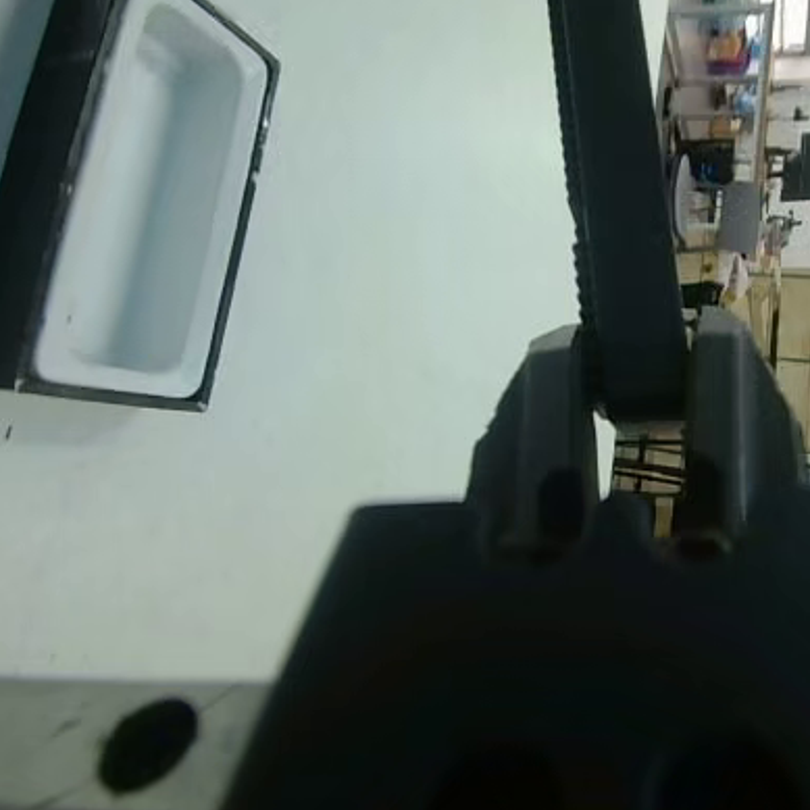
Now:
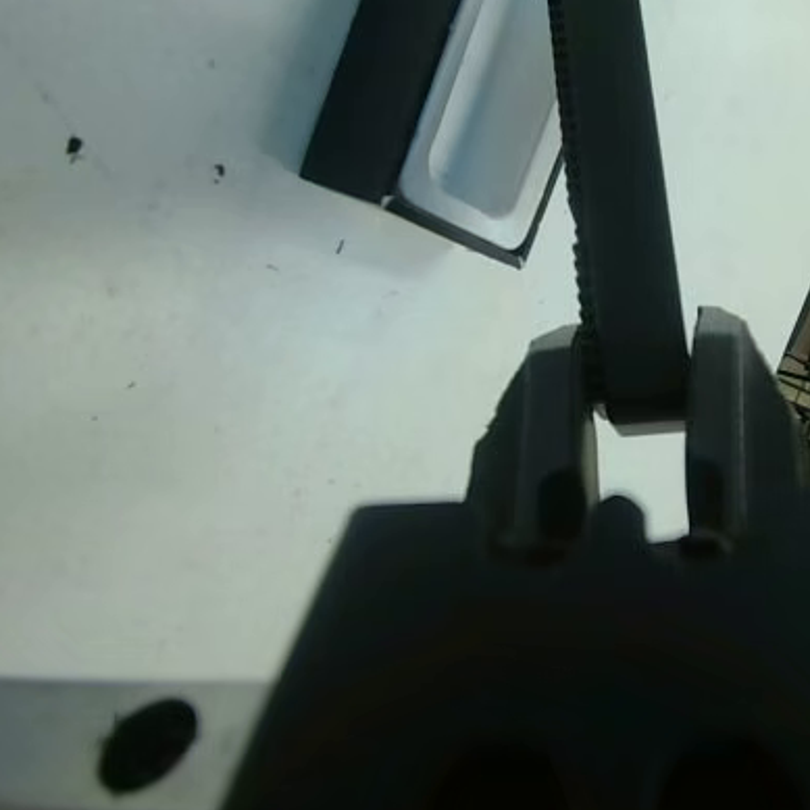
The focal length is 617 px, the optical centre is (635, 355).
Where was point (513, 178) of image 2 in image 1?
[175, 337]
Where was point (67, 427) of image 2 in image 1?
out of view
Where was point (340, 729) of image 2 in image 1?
on the gripper
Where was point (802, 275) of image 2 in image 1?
hidden
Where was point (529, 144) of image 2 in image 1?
[186, 307]
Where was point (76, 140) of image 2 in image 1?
out of view
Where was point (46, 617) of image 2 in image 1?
out of view
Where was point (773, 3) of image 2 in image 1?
[472, 138]
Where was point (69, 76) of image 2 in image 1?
out of view
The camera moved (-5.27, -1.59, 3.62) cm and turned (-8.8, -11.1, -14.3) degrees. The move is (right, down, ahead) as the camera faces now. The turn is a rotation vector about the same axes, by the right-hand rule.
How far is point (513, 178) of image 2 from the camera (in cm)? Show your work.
Match in image 1: (175, 337)
Lens distortion: small
With the camera's turn undone = (175, 337) rotated by (8.8, 11.1, 14.3) degrees = (356, 159)
Shift in x = 356 − 513 = -157 px
Pixels from centre = 356 − 635 = -279 px
Depth = (focal length × move right − pixels from centre × move ahead) ÷ shift = (617 × (-5.27) − (-279) × 3.62) ÷ (-157) = (-3251.59 − (-1009.98)) ÷ (-157) = -2241.61 ÷ (-157) = 14.3 cm
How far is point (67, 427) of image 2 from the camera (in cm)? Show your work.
Match in image 1: out of view, so can't triangulate
Estimated depth ≈ 9.5 cm
